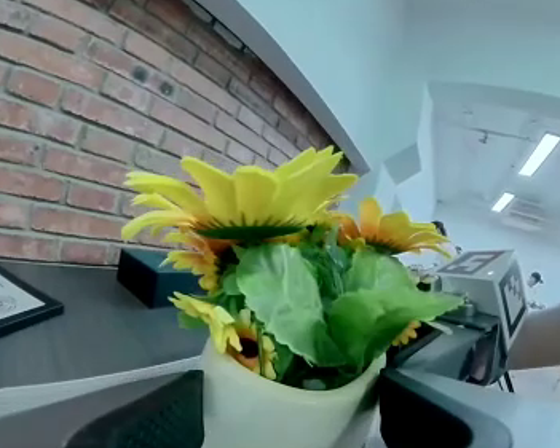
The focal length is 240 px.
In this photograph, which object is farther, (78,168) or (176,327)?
(78,168)

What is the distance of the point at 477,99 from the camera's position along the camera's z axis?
4.028 ft

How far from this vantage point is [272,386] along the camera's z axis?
78 millimetres

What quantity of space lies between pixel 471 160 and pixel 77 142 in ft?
15.128

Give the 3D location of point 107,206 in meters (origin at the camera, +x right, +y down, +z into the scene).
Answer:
(-0.374, -0.047, 0.470)

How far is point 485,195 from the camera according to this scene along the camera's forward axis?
415.1 cm

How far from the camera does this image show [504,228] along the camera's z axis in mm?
4332

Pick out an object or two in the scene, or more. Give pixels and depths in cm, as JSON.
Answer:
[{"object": "white pot", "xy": [278, 439], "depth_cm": 7.4}]

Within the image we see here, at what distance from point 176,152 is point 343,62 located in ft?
2.372

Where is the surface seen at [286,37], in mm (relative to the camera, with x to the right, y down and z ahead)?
(13, -519, 596)

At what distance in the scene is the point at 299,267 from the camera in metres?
0.098

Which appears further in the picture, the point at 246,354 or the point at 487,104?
the point at 487,104

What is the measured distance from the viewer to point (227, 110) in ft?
2.195

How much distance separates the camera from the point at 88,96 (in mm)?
394

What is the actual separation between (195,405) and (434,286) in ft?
0.685

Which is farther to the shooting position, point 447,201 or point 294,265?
point 447,201

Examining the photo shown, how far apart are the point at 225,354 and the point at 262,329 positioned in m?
0.020

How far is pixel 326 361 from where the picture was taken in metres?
0.087
